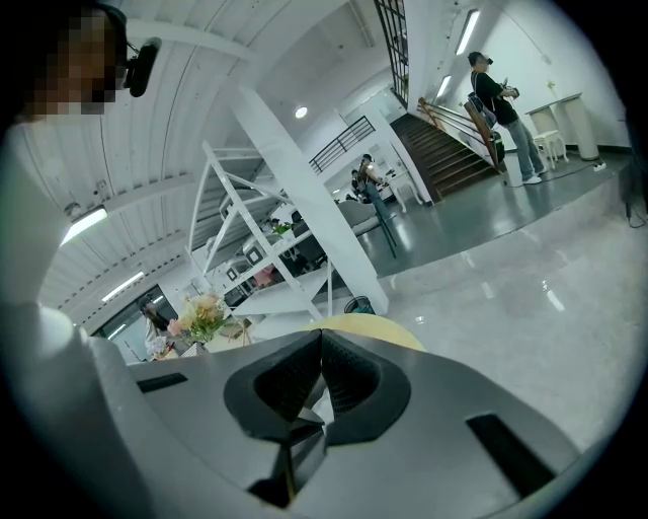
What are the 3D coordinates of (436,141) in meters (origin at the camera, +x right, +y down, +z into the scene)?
(2.644, -2.725, 2.606)

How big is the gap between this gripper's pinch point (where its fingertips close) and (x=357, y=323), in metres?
0.373

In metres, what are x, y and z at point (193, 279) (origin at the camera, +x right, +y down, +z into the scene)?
(-4.194, 0.710, 4.031)

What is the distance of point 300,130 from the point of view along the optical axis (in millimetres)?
5391

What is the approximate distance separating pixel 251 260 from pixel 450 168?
3.614 meters

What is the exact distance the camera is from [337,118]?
16.351ft

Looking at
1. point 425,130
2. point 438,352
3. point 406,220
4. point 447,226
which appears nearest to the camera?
point 438,352

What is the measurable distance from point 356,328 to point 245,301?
253.9 cm

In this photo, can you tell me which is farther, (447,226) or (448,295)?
(447,226)

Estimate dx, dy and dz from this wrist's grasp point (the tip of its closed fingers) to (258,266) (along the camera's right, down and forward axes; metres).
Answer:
(-0.491, 0.014, 1.000)

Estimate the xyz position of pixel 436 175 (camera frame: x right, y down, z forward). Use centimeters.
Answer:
(215.6, -156.0, 235.1)

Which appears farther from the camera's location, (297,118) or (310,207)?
(297,118)

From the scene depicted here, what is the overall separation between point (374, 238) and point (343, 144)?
502.7cm

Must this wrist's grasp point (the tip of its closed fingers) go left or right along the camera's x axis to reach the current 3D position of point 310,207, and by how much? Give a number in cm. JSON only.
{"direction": "left", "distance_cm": 10.8}

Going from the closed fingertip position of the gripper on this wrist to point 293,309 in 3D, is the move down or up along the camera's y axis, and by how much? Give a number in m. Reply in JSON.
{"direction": "down", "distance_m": 0.365}

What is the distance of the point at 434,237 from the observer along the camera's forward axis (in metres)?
1.386

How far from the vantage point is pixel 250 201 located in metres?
0.992

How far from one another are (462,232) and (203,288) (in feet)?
20.195

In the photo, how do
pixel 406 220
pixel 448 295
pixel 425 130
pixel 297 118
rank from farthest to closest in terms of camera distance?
pixel 297 118 > pixel 425 130 > pixel 406 220 > pixel 448 295

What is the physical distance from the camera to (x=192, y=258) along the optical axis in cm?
196.9

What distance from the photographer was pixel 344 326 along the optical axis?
453 mm

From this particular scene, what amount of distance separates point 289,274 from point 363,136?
252.76 inches

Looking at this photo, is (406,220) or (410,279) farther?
(406,220)

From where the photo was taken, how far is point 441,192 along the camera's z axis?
216.8 cm

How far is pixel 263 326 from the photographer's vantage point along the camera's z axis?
2.369 m

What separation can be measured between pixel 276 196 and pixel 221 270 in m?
5.271

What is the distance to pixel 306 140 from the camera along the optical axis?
5.795 meters
